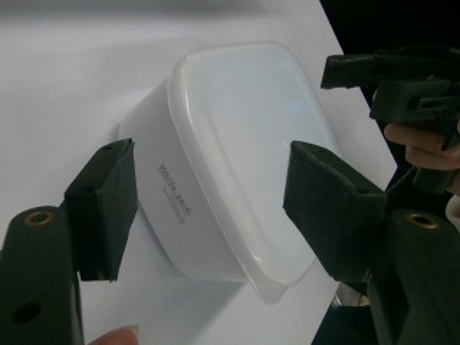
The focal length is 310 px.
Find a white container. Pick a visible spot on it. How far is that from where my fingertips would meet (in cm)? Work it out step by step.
Where the fingertips would meet: at (205, 159), depth ≈ 10.8 cm
White container: at (213, 127), depth ≈ 12.4 cm
Forward = object depth - fingertip depth = 12.4 - 10.8 = 1.6 cm
Right of the fingertips ≈ 0.4 cm
Down from the fingertips ≈ -1.3 cm
Total distance = sqrt(forward^2 + right^2 + down^2) = sqrt(1.6^2 + 0.4^2 + (-1.3)^2) = 2.1 cm
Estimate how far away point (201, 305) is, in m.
0.178
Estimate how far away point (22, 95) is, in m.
0.143
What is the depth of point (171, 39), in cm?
22.5
